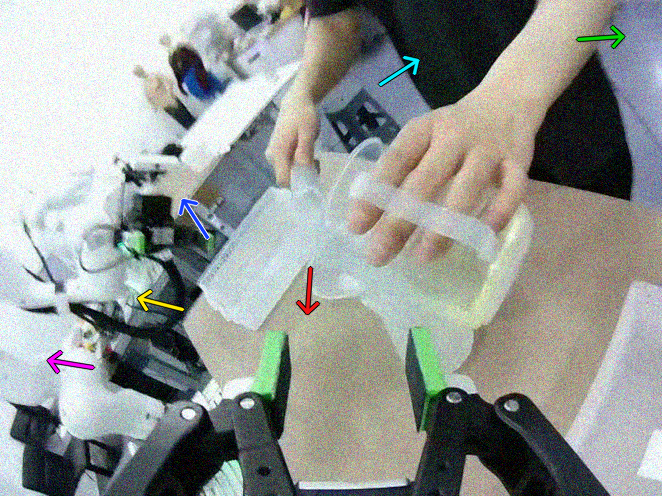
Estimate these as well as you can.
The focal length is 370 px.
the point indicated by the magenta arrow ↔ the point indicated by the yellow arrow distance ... 108 cm
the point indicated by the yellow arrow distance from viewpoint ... 163 cm
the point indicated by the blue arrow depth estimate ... 157 cm
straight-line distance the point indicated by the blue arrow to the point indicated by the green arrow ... 290 cm
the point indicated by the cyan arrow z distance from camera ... 49 cm
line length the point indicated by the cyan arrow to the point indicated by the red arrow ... 46 cm
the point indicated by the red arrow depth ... 67 cm
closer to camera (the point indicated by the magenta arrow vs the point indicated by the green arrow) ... the point indicated by the magenta arrow
